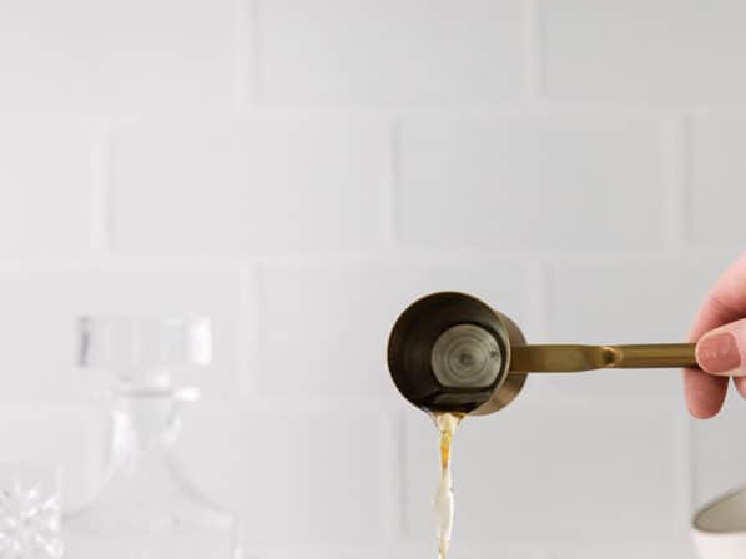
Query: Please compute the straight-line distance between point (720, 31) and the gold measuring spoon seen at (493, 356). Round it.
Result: Just about 32 cm.
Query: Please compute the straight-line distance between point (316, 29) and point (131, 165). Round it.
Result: Just about 10 cm.
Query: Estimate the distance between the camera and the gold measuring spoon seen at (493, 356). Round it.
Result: Estimated at 89 cm.
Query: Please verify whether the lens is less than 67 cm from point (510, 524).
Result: no
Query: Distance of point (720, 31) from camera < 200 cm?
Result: yes
